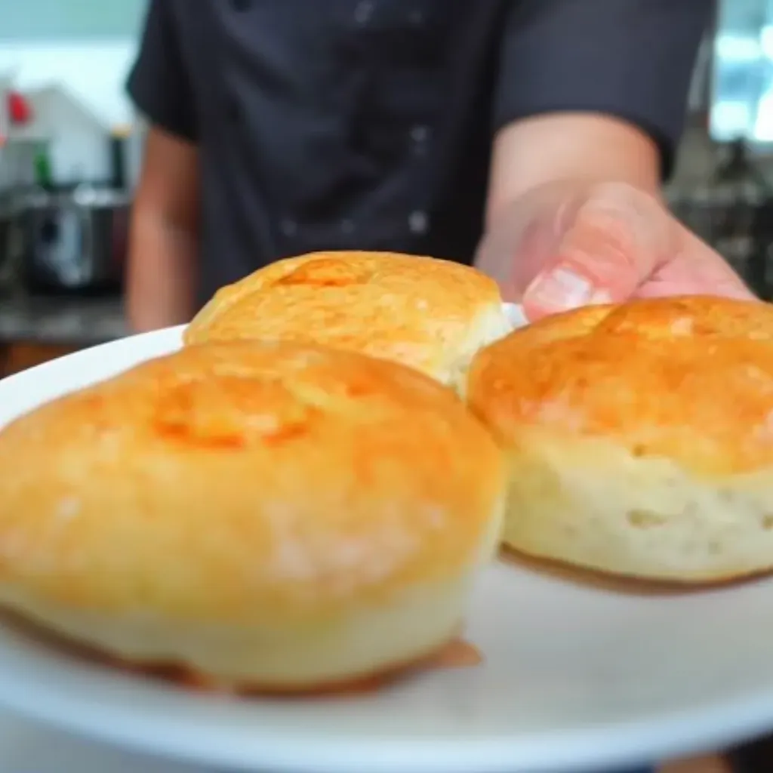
Need to know how long the golden brown biscuit at (364, 308) is before moving on. (in centimetres) Roughly is fine.
Around 8cm.

